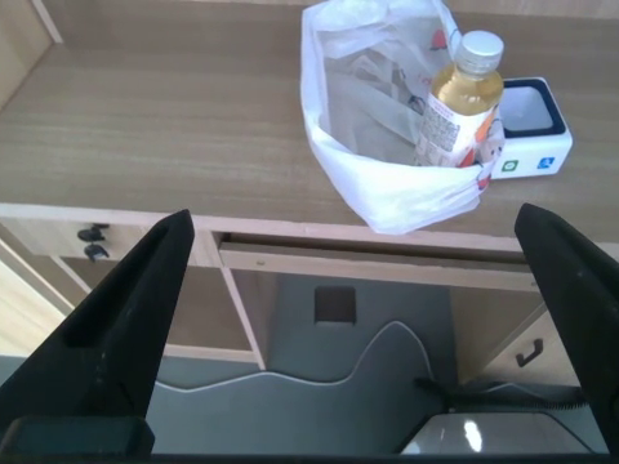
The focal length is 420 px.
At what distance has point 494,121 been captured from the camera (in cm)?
43.9

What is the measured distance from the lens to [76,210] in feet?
1.51

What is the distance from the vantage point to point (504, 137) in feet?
1.40

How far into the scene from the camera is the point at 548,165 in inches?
18.73

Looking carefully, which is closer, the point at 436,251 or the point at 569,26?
the point at 436,251

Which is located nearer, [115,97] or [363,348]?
[115,97]

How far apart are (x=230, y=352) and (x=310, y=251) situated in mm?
504

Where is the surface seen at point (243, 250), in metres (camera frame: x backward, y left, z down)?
(-0.534, 0.082, 0.024)

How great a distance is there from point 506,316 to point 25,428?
78.5cm

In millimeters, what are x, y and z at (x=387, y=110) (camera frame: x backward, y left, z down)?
(-534, -98, -151)

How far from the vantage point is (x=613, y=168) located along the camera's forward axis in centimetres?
49.9

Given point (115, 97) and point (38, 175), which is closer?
point (38, 175)

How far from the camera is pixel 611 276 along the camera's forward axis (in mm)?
95

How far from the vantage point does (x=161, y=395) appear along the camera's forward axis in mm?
972

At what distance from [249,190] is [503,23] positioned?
0.51m

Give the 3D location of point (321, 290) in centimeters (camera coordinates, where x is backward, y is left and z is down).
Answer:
(-111.1, -3.3, 15.4)

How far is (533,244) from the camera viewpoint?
0.400 ft

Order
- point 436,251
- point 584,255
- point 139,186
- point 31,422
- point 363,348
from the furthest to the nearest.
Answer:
point 363,348 → point 436,251 → point 139,186 → point 584,255 → point 31,422

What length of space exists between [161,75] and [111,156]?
0.523ft

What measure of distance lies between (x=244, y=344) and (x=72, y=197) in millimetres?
551

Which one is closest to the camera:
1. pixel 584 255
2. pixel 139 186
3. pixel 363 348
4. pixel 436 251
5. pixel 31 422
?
pixel 31 422

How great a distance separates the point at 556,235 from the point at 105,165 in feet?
1.62

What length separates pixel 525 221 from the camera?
126 millimetres
